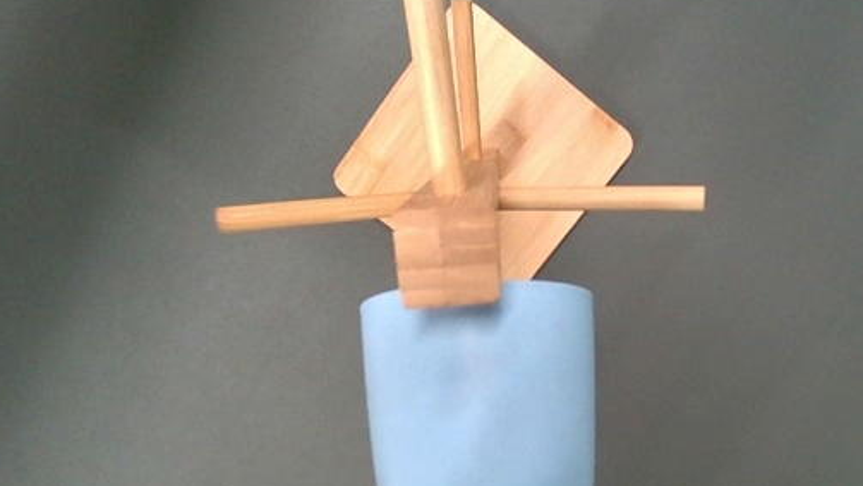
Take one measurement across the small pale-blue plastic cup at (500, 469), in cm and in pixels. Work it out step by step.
True size ≈ 6.7 cm
Opposite edges: (376, 479), (591, 463)
Size in the image = sqrt((591 - 376)^2 + (479 - 463)^2) = 216 px
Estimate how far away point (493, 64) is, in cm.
47.7
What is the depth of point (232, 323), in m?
0.53
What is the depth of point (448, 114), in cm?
17.7
